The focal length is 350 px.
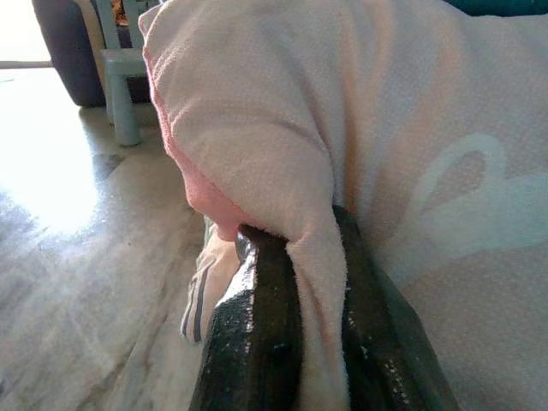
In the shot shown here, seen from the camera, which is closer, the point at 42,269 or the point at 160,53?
the point at 160,53

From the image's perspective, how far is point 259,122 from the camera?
3.49 inches

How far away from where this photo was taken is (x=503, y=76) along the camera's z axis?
0.092 meters

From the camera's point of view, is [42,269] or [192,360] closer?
[192,360]

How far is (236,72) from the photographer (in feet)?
0.315

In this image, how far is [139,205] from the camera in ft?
2.891

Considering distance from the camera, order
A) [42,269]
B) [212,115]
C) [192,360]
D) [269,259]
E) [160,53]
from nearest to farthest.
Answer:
[269,259], [212,115], [160,53], [192,360], [42,269]

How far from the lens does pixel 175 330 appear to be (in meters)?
0.552

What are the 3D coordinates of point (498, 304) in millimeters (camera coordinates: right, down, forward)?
(47, 21, 74)

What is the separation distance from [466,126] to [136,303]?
62.0cm

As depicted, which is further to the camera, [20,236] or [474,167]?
[20,236]

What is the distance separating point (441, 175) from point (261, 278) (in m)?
0.053

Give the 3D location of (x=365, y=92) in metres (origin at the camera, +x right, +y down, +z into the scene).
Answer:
(0.024, -0.031, 0.097)

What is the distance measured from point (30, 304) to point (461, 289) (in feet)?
2.356

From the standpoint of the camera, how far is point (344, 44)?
4.03 inches

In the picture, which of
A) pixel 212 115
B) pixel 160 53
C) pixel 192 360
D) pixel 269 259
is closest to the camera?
pixel 269 259

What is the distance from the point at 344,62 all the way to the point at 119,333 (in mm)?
577

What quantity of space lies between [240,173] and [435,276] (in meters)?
0.052

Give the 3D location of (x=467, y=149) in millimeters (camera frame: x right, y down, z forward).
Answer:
(47, -14, 86)

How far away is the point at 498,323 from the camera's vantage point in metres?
0.073

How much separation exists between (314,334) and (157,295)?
61.4cm

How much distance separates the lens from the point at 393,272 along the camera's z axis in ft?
0.286

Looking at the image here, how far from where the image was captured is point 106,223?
81.0 centimetres
